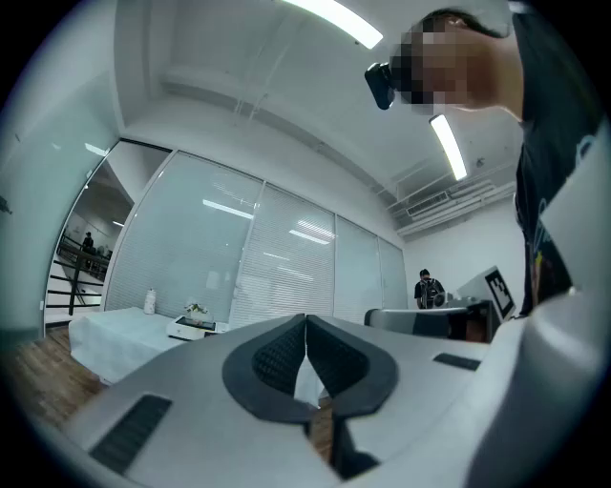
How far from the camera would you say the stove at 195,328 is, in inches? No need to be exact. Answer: 22 inches
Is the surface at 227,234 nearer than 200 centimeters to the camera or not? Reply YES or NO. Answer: YES
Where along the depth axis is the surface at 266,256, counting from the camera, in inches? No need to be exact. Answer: 54 inches
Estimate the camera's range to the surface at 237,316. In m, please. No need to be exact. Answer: 1.06 meters
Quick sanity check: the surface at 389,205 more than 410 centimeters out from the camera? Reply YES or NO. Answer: NO
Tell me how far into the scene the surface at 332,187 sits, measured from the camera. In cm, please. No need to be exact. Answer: 228 centimeters
